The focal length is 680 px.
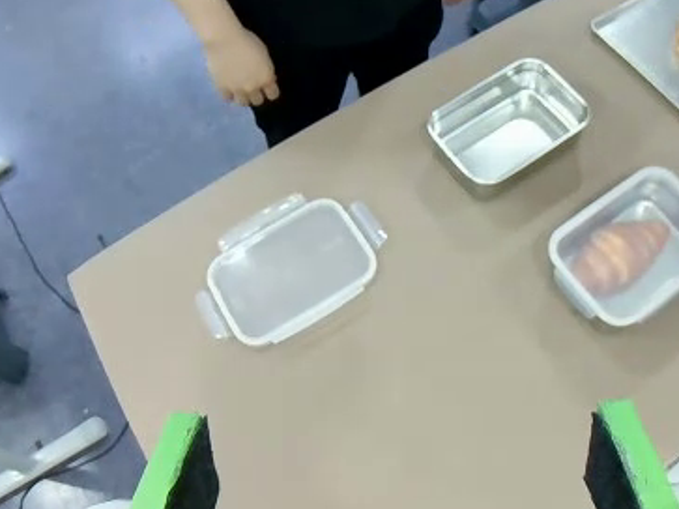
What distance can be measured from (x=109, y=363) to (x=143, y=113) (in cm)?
150.6

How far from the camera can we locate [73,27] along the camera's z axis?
93.10 inches

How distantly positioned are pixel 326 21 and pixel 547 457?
608 millimetres

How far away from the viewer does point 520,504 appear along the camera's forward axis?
2.148 feet

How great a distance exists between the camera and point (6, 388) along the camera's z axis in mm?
1808

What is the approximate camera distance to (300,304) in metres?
0.778

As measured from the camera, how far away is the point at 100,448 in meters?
1.718

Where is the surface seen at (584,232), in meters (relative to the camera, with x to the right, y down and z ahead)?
(0.283, -0.024, 0.752)

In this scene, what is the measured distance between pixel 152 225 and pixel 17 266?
134.3 cm

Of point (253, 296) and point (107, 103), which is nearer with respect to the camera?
point (253, 296)

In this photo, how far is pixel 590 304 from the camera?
68.0 centimetres

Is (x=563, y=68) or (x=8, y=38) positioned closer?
(x=563, y=68)

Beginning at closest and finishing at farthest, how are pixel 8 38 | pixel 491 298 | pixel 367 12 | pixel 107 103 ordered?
pixel 491 298 < pixel 367 12 < pixel 107 103 < pixel 8 38

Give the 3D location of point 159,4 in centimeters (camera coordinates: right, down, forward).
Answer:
(-67.7, -91.2, 233.9)

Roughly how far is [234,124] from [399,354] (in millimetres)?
1452

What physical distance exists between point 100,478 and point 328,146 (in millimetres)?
1265

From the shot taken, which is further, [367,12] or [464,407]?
[367,12]

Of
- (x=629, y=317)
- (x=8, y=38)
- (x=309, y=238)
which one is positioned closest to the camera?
(x=629, y=317)

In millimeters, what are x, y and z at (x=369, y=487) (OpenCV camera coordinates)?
(28, 245, 686)

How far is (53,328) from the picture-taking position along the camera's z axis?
6.098 feet

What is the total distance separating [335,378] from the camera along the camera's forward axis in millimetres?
740

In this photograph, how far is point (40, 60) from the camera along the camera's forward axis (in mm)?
2320

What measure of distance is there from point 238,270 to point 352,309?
0.482ft
